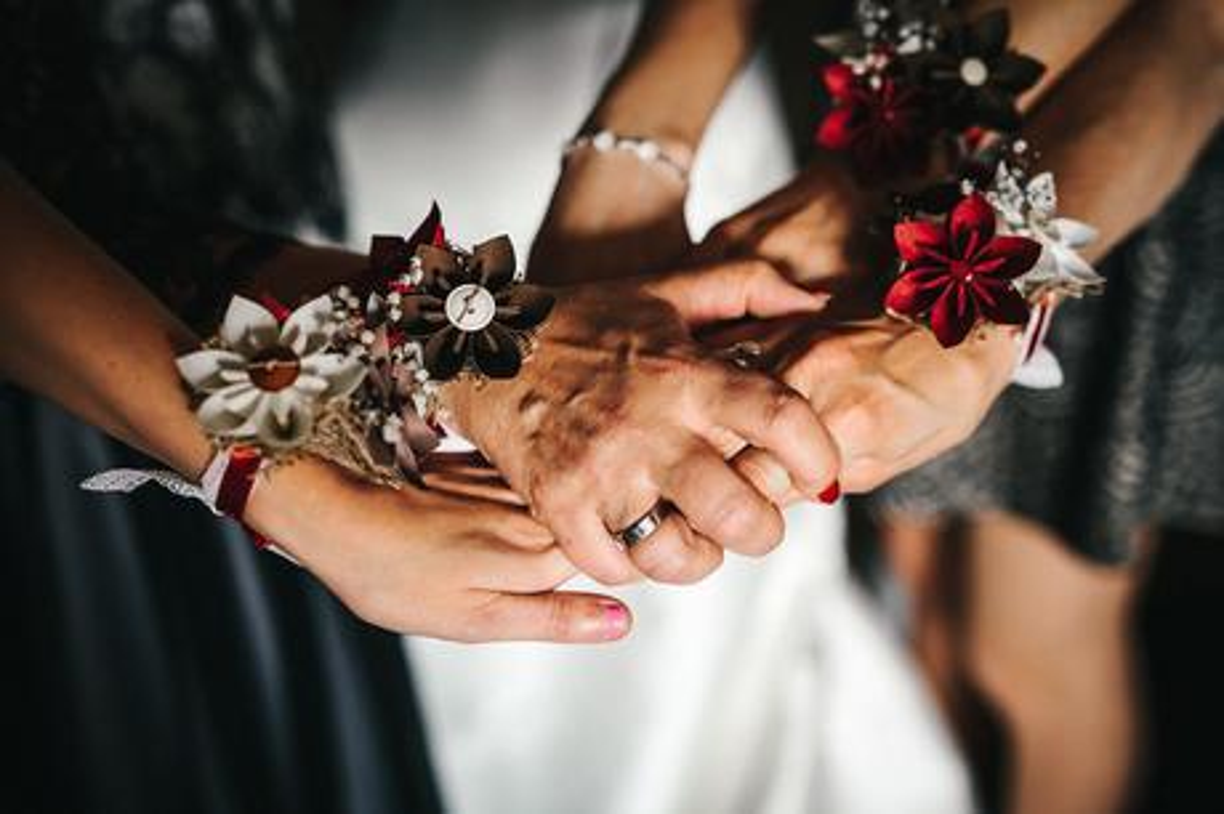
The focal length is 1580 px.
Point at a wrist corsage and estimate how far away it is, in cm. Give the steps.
Pixel: (357, 363)
Edges: (86, 485), (538, 288)
Size in the image = √((538 − 86)² + (485 − 288)²) = 493 px
Actual size ≈ 19.1 cm
Distance = focal length × actual size / size in the image = 1580 × 19.1 / 493 = 61.2 cm
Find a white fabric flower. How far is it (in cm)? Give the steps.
Pixel: (270, 373)
Edges: (198, 408), (355, 357)
Size in the image = √((355 − 198)² + (408 − 357)²) = 165 px
Actual size ≈ 6.2 cm
Distance = focal length × actual size / size in the image = 1580 × 6.2 / 165 = 59.4 cm
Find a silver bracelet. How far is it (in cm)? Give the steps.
Pixel: (631, 147)
Edges: (570, 139), (687, 163)
Size in the image = √((687 − 570)² + (163 − 139)²) = 119 px
Actual size ≈ 5.8 cm
Distance = focal length × actual size / size in the image = 1580 × 5.8 / 119 = 77.0 cm
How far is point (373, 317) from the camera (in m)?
0.61
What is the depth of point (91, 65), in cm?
73.6
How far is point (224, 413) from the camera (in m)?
0.59
